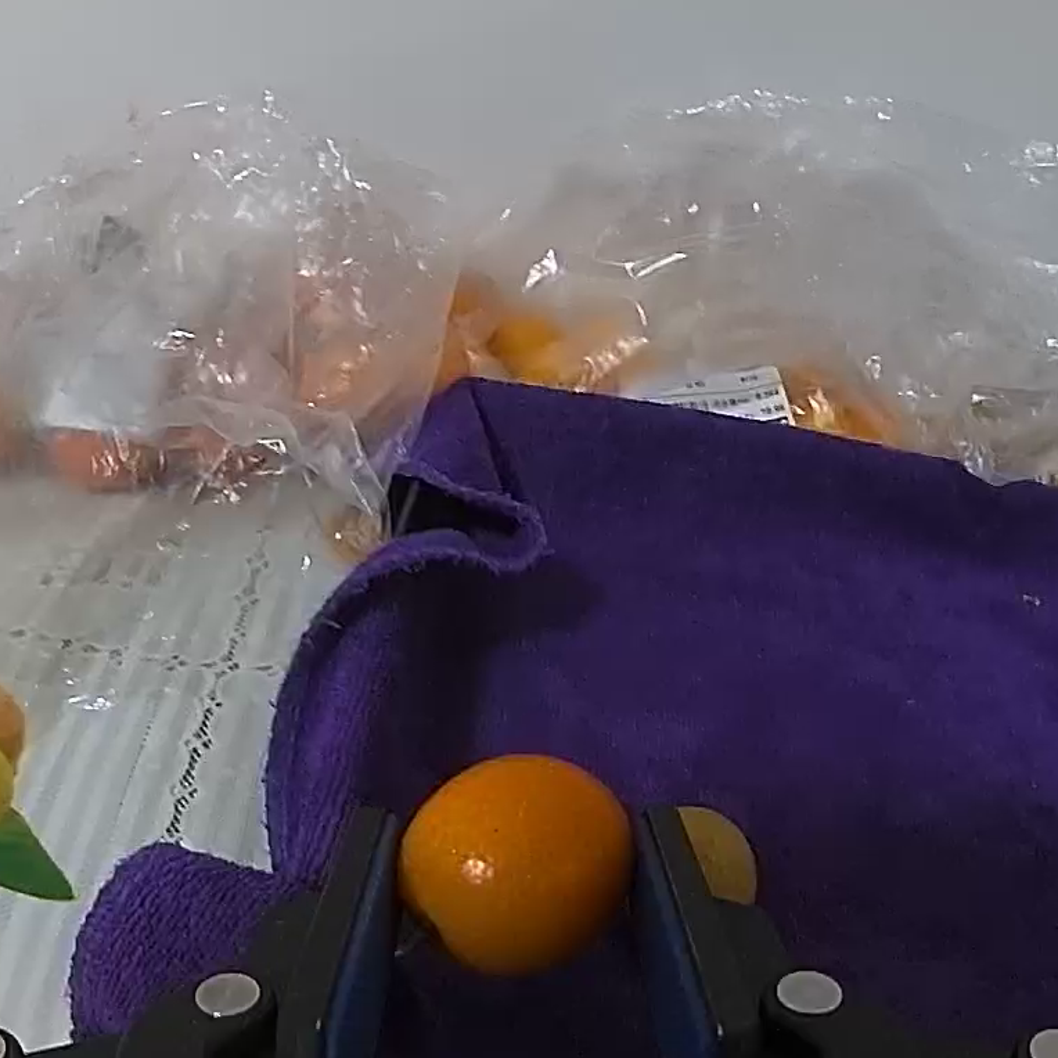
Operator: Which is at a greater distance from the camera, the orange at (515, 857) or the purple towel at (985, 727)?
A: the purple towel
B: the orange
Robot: A: the purple towel
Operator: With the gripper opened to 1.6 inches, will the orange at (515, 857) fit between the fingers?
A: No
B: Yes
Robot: B: Yes
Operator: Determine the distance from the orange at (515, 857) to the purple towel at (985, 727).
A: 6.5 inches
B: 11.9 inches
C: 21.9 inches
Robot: A: 6.5 inches
